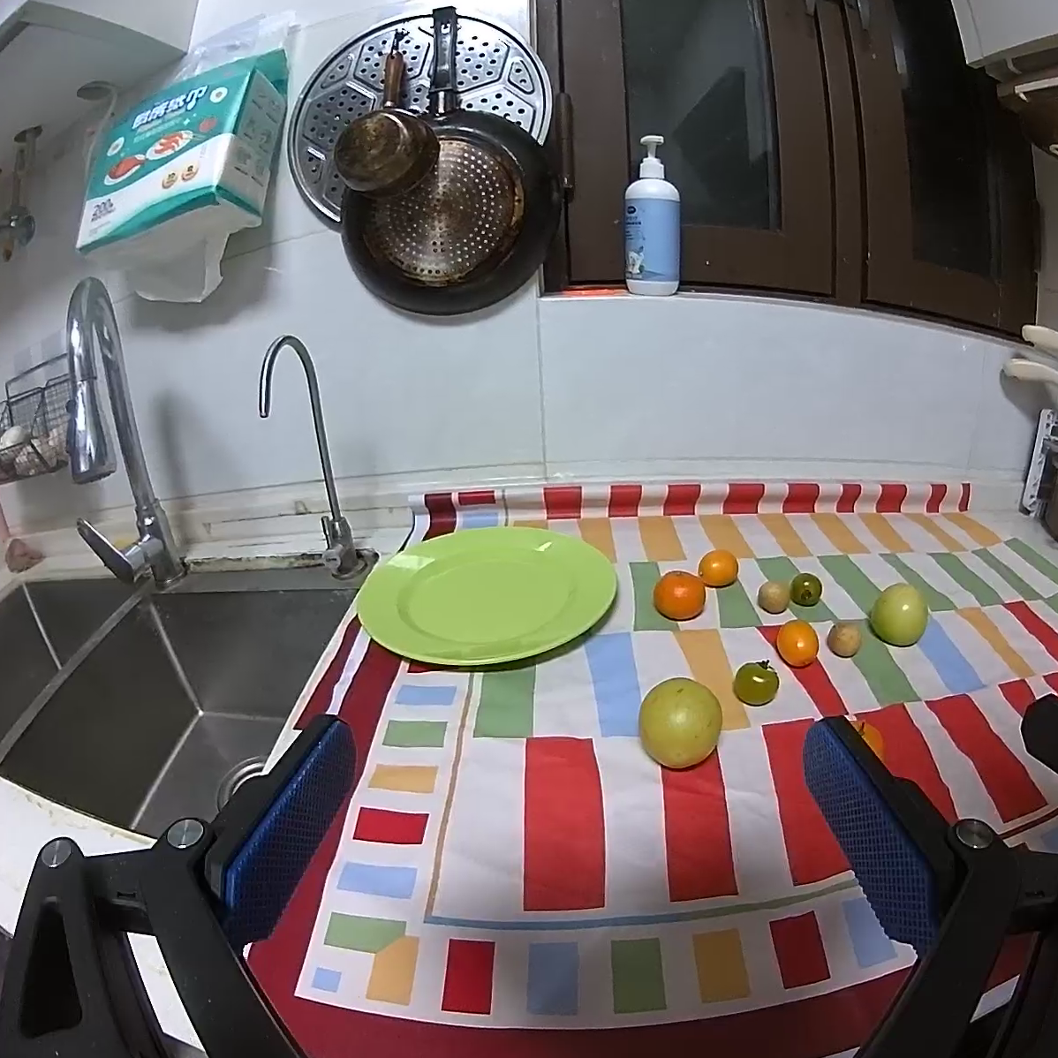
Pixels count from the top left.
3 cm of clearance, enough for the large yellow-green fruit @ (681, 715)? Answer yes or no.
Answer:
no
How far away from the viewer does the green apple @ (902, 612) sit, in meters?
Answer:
0.372
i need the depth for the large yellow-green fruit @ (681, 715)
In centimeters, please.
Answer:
28.2
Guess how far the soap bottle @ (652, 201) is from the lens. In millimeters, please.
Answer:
476
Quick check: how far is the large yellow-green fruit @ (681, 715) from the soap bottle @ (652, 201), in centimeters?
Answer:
50.3
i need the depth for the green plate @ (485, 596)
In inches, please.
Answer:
18.4
